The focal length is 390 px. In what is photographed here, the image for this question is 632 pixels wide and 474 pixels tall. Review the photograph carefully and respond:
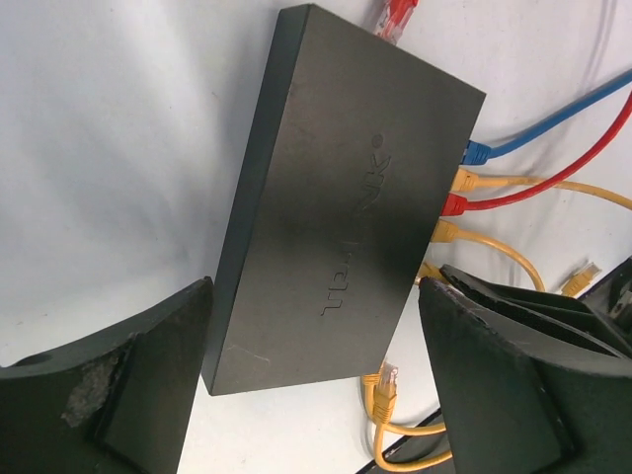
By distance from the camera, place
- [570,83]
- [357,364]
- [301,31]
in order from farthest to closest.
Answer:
[570,83]
[357,364]
[301,31]

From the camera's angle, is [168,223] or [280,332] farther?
[280,332]

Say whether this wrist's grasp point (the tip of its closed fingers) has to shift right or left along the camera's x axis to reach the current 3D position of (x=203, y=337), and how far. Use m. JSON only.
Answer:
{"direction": "left", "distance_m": 0.039}

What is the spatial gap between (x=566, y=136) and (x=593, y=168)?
0.060m

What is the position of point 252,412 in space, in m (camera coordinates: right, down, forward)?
(-0.038, 0.098, 0.218)

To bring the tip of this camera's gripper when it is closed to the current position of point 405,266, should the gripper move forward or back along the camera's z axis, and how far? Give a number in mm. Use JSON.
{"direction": "forward", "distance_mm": 48}

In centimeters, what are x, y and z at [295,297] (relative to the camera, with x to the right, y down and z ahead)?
(-1.0, 2.5, 17.0)

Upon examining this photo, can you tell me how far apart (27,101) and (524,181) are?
263 millimetres

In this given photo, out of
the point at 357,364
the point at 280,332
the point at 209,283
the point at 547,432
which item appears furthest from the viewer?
the point at 357,364

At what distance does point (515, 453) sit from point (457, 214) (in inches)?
6.32

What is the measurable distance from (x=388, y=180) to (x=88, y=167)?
0.117 m

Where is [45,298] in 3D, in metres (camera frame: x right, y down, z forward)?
(-0.100, 0.022, 0.140)

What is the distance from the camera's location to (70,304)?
5.72 inches

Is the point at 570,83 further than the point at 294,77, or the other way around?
the point at 570,83

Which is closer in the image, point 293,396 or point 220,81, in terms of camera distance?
point 220,81

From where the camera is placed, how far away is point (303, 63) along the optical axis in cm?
13.1

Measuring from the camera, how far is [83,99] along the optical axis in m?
0.123

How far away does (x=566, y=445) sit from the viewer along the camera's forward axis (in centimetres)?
6.5

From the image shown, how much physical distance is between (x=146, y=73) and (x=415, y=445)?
1.108 ft

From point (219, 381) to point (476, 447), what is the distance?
109 mm

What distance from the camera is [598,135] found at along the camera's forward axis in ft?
0.942

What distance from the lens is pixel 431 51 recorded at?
7.27 inches

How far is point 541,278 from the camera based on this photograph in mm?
330

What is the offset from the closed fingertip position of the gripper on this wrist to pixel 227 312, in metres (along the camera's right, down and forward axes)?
(-0.036, 0.012, 0.009)

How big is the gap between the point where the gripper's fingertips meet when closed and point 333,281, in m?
0.029

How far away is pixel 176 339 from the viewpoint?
11.1cm

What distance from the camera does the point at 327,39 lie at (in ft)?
0.431
